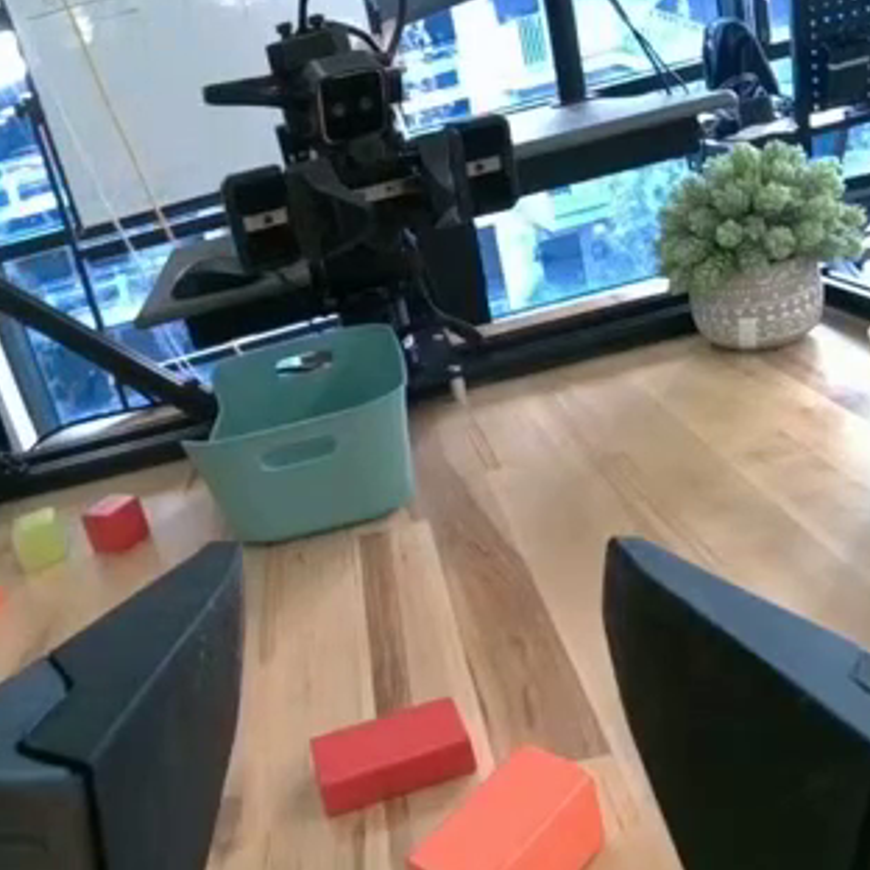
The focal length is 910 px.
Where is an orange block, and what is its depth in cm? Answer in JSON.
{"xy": [503, 860], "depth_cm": 26.7}
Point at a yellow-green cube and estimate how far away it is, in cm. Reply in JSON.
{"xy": [37, 531], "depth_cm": 62.7}
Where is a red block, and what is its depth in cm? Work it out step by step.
Position in the image: (397, 754)
Opposite edges: (318, 778), (465, 732)
Apparent size = √((465 - 318)² + (778 - 732)²) = 154 px
Actual size ≈ 5.8 cm
Distance = focal length · actual size / apparent size = 910 · 5.8 / 154 = 34.3 cm
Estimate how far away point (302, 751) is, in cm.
38.0
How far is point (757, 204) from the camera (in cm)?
63.3
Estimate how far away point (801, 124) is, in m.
2.25
